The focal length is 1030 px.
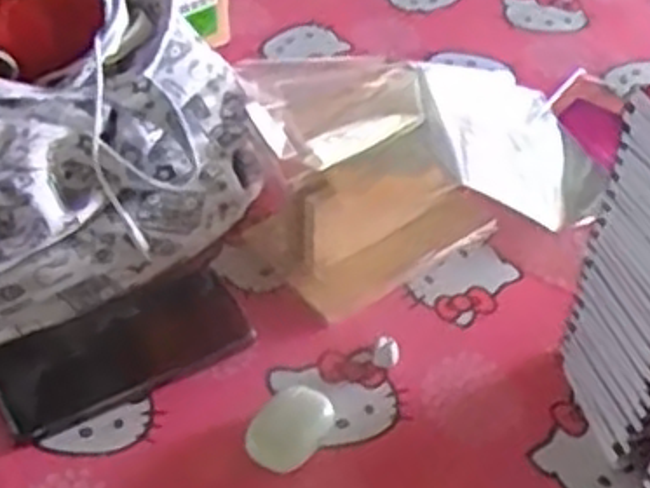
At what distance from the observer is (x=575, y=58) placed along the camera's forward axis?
956 millimetres

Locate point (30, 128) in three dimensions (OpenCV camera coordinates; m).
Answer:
(-0.191, -0.075, 0.666)

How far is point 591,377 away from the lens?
0.64m

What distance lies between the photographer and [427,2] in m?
1.02

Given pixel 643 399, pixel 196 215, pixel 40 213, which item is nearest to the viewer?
pixel 643 399

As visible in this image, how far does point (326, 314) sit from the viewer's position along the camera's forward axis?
0.70 m

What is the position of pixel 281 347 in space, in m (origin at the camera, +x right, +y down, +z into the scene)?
(-0.029, 0.069, 0.686)

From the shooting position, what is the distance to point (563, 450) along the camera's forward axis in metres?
0.63

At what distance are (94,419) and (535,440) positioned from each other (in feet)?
0.89

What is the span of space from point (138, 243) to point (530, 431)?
0.952 feet

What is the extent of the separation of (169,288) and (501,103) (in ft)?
1.09

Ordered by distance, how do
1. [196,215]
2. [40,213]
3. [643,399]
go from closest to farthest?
[643,399], [40,213], [196,215]

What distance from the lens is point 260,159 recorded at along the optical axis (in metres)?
0.77

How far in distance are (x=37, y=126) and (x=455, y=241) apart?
30.4 cm

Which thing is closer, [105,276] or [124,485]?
[124,485]

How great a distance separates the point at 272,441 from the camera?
1.987 ft

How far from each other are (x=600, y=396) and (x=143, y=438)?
0.927 feet

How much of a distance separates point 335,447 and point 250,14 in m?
0.51

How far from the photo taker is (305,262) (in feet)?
2.35

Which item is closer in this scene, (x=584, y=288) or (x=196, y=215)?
(x=584, y=288)

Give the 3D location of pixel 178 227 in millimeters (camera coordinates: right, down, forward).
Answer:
(-102, -12, 719)

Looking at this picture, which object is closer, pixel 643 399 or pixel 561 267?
pixel 643 399

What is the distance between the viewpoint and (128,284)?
0.72 m
